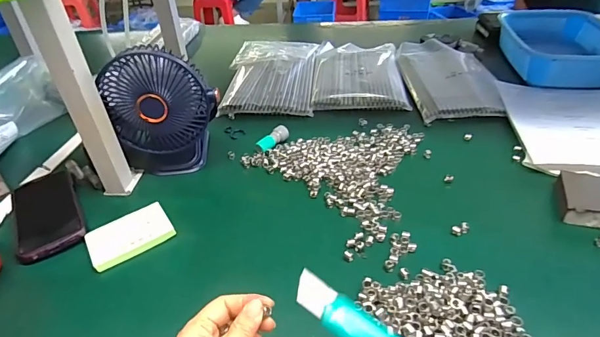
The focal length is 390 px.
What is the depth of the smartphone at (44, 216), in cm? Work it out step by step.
Opposite edges: (32, 180), (55, 254)
Real size across the view ≈ 10.5 cm
Apparent size = sqrt((55 - 32)^2 + (254 - 180)^2) = 77 px
Distance from the camera = focal length * real size / apparent size = 390 * 10.5 / 77 = 53.2 cm
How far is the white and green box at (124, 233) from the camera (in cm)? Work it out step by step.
Opposite edges: (89, 255), (169, 218)
Real size across the view ≈ 11.0 cm
Apparent size = sqrt((169 - 89)^2 + (255 - 218)^2) = 88 px
Distance from the camera = focal length * real size / apparent size = 390 * 11.0 / 88 = 48.8 cm
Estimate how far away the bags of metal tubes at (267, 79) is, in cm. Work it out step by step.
Opposite edges: (216, 116), (331, 45)
Real size across the view ≈ 29.6 cm
Apparent size = sqrt((331 - 216)^2 + (116 - 45)^2) = 135 px
Distance from the camera = focal length * real size / apparent size = 390 * 29.6 / 135 = 85.5 cm
